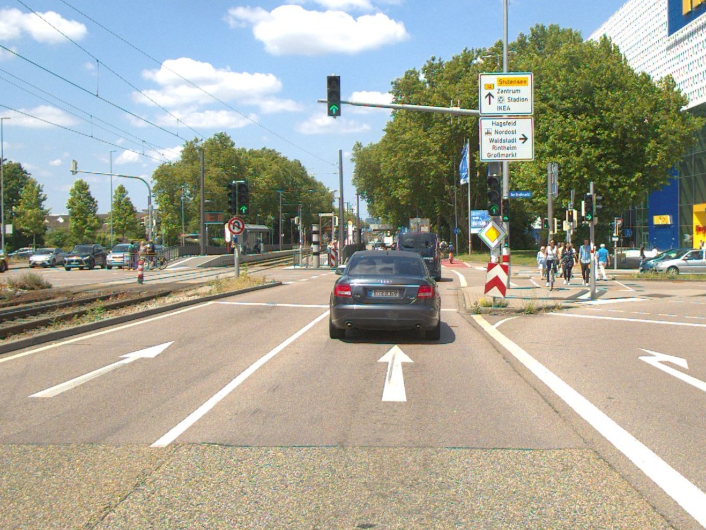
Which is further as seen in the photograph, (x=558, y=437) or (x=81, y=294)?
(x=81, y=294)

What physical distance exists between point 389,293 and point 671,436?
267 inches

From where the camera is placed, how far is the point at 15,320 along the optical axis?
2025 cm

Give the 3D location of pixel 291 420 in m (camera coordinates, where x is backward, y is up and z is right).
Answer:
(-7.63, -1.28, -0.53)

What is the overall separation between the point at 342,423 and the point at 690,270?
1494 inches

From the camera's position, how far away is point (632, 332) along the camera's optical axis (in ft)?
52.1

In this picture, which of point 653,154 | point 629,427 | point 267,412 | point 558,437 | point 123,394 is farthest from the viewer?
point 653,154

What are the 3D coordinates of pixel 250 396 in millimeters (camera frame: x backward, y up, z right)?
(-8722, -1243, -1012)

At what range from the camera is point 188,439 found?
22.5 feet

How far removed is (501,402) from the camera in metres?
8.48

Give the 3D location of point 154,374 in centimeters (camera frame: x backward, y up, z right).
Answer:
(-1029, -121, -229)

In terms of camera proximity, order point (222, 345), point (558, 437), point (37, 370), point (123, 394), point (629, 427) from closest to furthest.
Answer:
1. point (558, 437)
2. point (629, 427)
3. point (123, 394)
4. point (37, 370)
5. point (222, 345)

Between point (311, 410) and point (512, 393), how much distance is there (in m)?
2.29

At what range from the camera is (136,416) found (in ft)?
25.7

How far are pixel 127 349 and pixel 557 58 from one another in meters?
61.9

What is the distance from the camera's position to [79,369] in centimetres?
1071

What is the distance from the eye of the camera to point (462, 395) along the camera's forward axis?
28.9ft

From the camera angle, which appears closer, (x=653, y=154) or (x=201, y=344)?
(x=201, y=344)

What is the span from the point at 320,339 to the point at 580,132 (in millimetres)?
52404

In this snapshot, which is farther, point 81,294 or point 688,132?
point 688,132

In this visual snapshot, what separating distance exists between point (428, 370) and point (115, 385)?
3654mm

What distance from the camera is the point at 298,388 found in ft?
30.8

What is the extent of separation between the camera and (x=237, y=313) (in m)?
18.9
